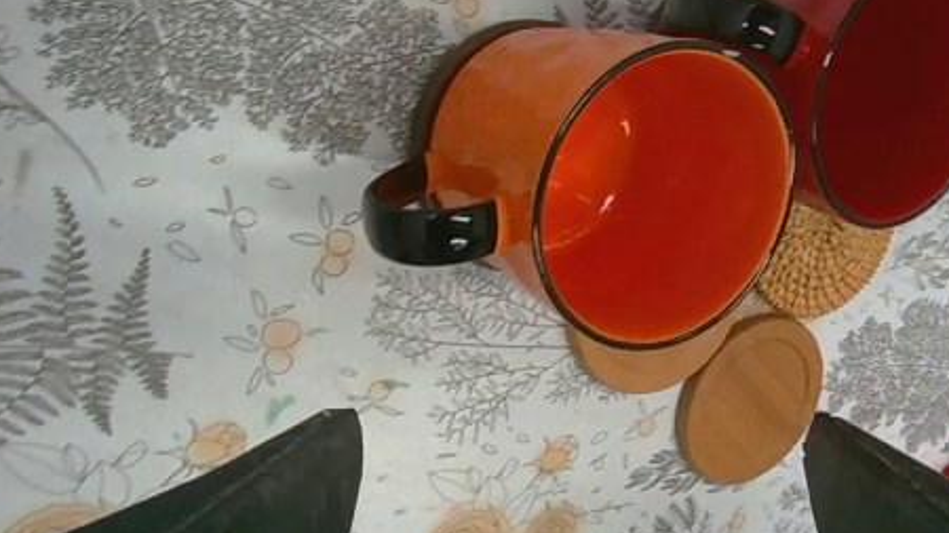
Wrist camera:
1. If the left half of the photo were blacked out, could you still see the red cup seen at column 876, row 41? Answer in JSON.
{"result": "yes"}
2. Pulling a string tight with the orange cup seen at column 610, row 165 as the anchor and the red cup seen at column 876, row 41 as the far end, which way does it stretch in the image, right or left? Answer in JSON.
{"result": "right"}
